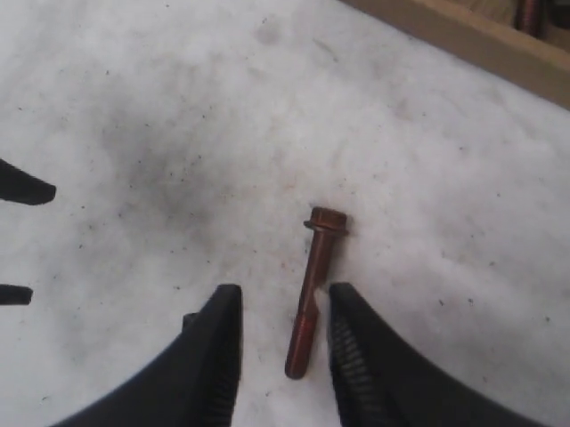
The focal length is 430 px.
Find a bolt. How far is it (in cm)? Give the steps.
Location: (312, 285)
Opposite edges: (307, 366), (328, 208)
Size in the image = √((328 − 307)² + (366 − 208)²) = 159 px
True size ≈ 7.1 cm
Distance from the camera = focal length × true size ÷ size in the image = 430 × 7.1 ÷ 159 = 19.2 cm
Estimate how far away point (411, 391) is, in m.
0.069
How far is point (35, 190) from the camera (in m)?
0.184
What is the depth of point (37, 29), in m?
0.256
